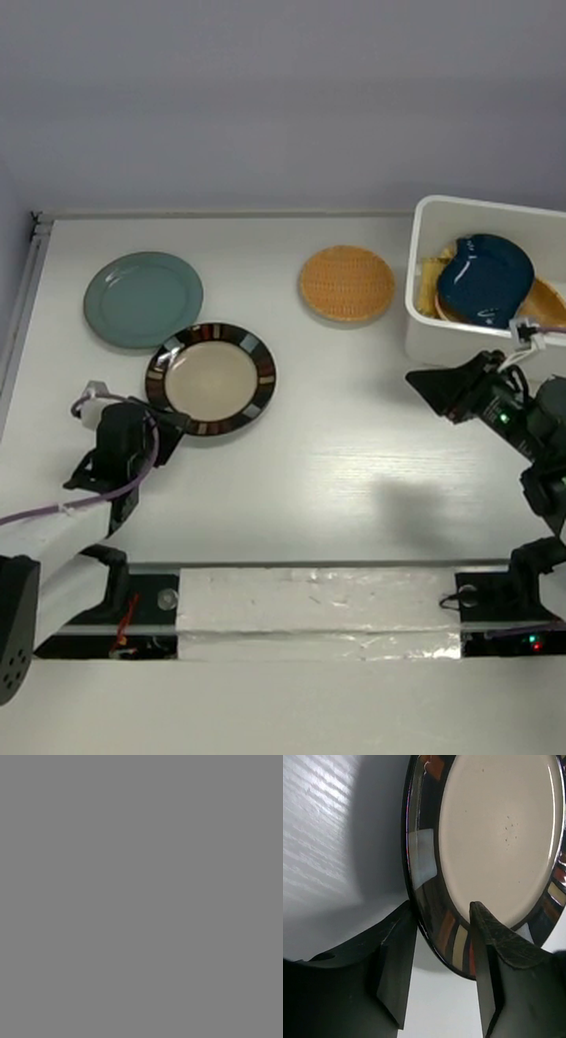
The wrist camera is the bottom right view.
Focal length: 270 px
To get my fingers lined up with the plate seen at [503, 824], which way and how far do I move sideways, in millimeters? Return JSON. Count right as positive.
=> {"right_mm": 42}
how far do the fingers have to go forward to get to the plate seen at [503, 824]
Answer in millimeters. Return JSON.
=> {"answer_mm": 70}
